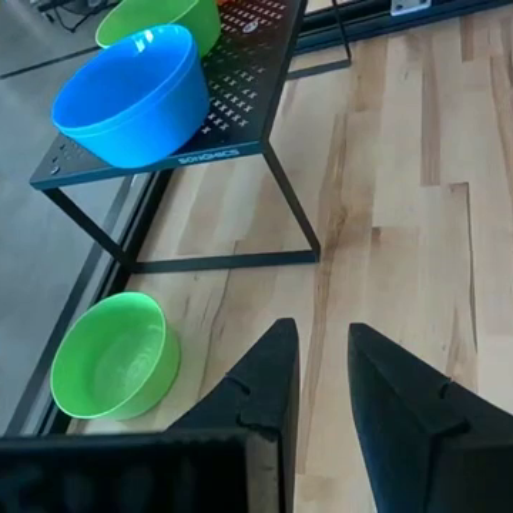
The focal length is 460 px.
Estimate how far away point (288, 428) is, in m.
0.073
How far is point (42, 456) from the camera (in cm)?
3.6
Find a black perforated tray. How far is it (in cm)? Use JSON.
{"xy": [247, 61], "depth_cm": 38.8}
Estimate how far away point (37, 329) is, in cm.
182.5
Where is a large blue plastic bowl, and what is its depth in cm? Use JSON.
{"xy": [130, 80], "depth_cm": 38.4}
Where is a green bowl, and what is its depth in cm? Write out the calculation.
Position in the image: (117, 355)
Edge pixels: (53, 393), (171, 331)
Apparent size = √((171 - 53)² + (393 - 331)²) = 133 px
Physical size ≈ 11.9 cm
Depth = focal length · physical size / apparent size = 460 · 11.9 / 133 = 41.2 cm
